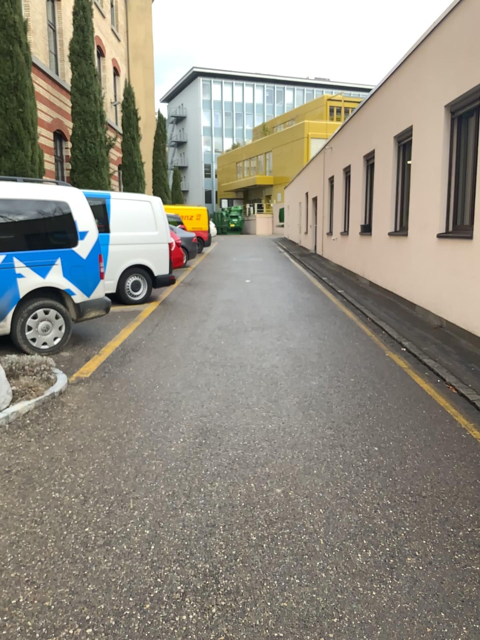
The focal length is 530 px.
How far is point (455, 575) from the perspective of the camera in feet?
7.75

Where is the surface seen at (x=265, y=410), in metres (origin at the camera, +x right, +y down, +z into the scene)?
(0.21, 0.77, 4.22)

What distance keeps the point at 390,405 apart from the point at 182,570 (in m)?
2.52

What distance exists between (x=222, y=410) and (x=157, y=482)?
1206 millimetres

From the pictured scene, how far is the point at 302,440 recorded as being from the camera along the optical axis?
3.69 meters

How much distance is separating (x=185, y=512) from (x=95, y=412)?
1622 millimetres

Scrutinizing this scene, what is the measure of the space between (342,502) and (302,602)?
811mm

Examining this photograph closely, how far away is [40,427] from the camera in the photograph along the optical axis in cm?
383

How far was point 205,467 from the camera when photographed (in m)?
3.29

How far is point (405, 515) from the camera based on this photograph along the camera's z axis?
2812 millimetres

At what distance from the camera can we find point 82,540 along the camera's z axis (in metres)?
2.54

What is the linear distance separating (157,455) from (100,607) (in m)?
1.34

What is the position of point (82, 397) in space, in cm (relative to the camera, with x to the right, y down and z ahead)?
(-131, 71, 447)

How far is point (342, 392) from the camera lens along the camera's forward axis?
15.0 feet

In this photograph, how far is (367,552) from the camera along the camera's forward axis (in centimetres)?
250

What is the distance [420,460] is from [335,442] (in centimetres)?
56

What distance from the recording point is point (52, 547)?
2.47m

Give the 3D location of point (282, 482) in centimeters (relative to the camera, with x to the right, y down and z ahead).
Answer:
(25, 99, 312)
